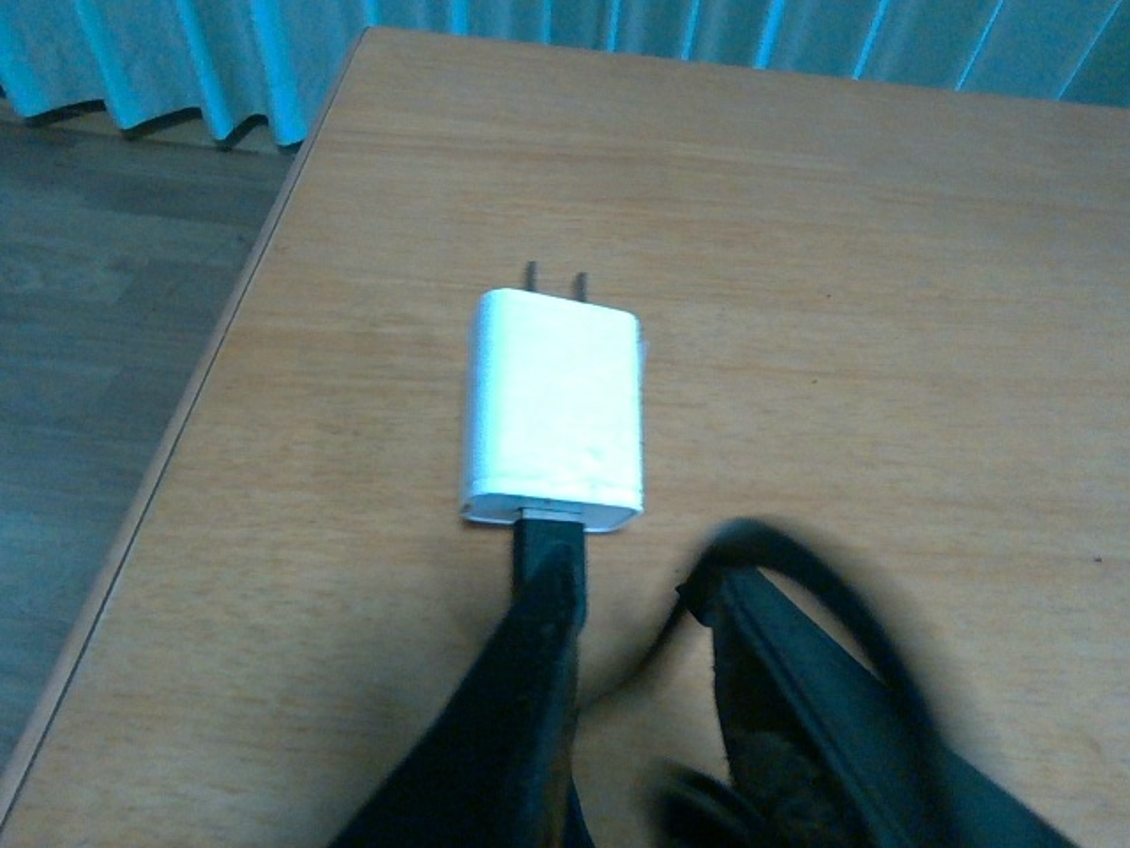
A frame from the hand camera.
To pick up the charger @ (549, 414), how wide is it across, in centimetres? 4.1
